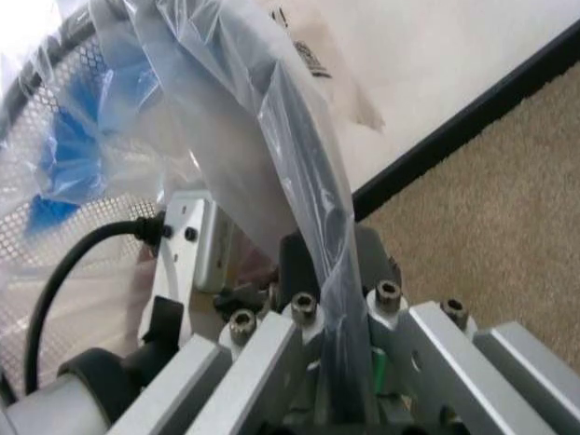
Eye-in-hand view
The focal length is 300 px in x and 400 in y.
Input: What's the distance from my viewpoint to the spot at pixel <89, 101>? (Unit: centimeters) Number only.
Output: 15.2
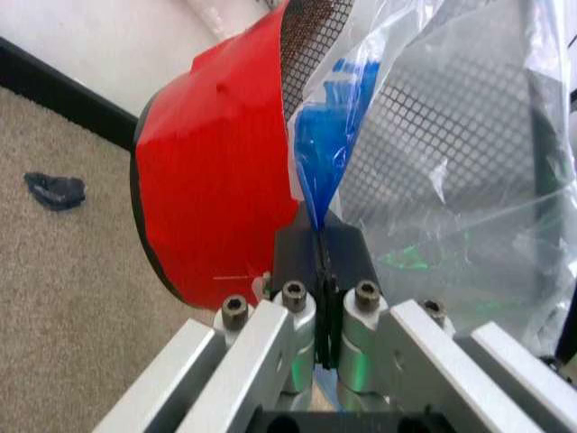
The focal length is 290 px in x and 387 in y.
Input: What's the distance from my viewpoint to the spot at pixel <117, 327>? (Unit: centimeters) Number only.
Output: 37.7
